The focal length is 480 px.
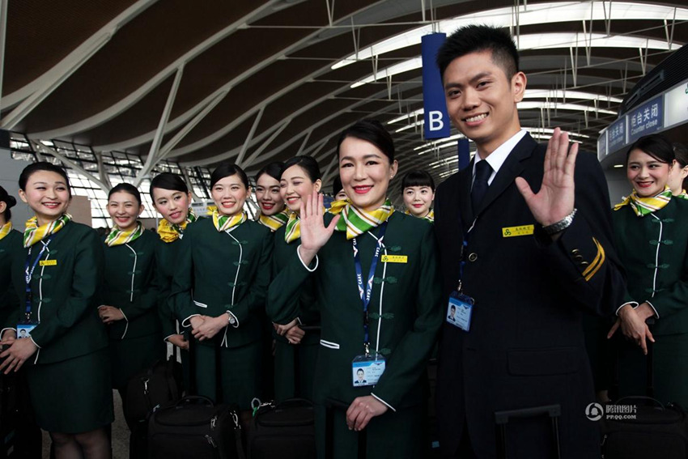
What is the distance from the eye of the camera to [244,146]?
80.7 feet

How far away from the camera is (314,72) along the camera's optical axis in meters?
22.1

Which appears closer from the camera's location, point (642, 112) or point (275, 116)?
point (642, 112)

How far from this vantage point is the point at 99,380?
315 centimetres

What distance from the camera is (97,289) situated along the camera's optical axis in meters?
3.12

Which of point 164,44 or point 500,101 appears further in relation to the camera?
point 164,44

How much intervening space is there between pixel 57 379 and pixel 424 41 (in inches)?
322

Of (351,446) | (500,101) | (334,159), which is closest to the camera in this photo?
(500,101)

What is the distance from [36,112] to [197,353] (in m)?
18.0

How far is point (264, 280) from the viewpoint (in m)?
3.44

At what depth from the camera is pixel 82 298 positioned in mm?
3018

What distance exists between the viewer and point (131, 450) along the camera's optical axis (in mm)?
3184

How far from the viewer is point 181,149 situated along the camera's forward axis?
24328 mm

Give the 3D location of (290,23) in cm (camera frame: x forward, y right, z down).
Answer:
(1711, -194, -740)

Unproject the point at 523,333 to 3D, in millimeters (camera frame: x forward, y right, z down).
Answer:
(1592, 600, 349)

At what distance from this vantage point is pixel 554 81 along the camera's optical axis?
98.5 feet

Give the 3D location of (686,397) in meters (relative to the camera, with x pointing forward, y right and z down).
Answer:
(3.02, 2.18, 1.06)

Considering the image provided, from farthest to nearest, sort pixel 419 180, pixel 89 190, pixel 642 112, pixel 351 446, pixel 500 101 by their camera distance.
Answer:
pixel 89 190 → pixel 642 112 → pixel 419 180 → pixel 351 446 → pixel 500 101

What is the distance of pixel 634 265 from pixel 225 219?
9.16 feet

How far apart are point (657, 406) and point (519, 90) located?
6.87ft

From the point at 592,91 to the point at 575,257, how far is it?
3491 centimetres

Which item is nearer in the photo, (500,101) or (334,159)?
(500,101)

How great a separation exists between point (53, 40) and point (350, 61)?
13036mm
